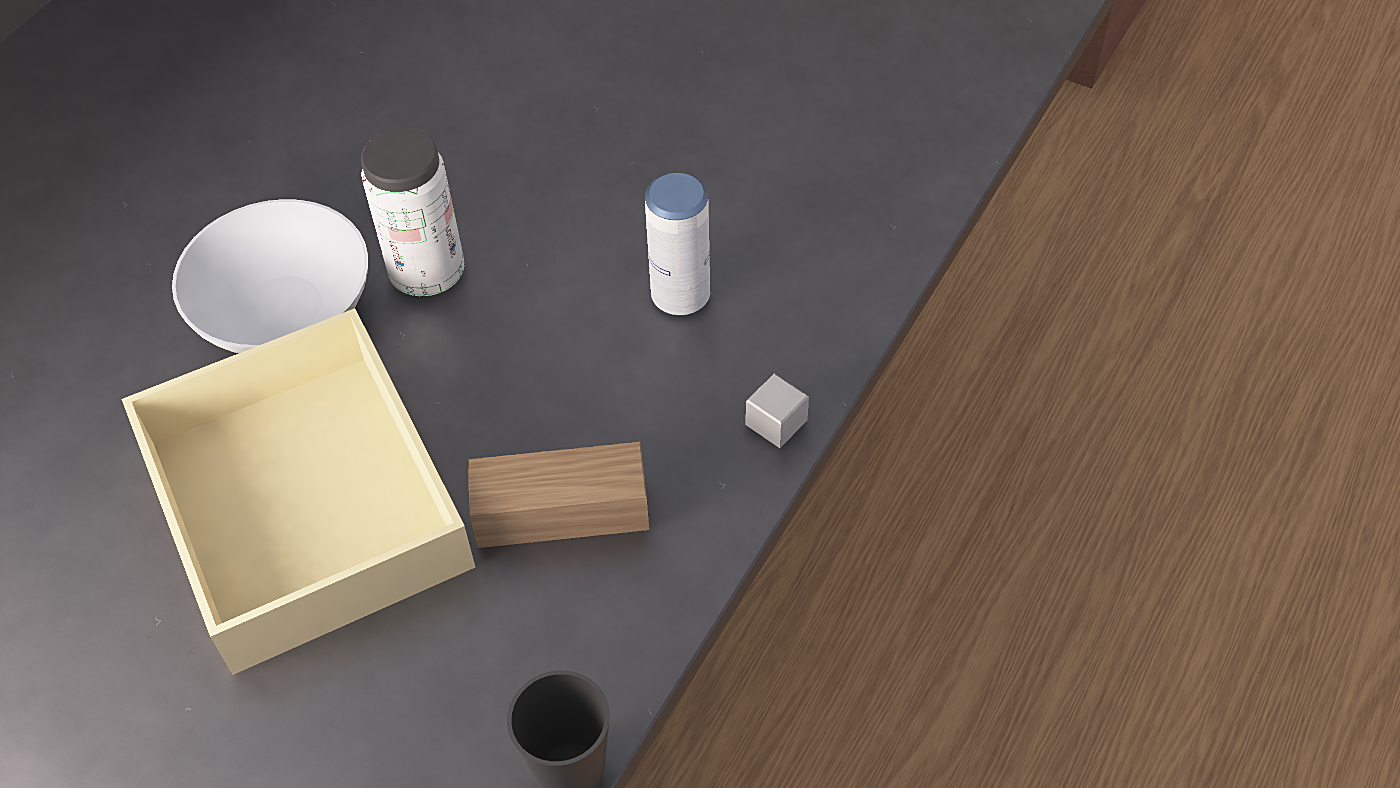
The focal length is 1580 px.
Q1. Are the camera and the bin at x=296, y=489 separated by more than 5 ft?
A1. No

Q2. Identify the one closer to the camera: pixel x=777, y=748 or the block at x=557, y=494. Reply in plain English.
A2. Comparing how far pixel x=777, y=748 and the block at x=557, y=494 are from the camera, the nearer is the block at x=557, y=494.

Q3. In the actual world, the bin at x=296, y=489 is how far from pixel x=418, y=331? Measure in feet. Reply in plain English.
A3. The bin at x=296, y=489 and pixel x=418, y=331 are 0.6 ft apart.

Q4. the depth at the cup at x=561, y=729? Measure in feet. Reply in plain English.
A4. The distance from the camera to the cup at x=561, y=729 is 3.8 ft.

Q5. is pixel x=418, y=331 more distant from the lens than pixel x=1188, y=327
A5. No

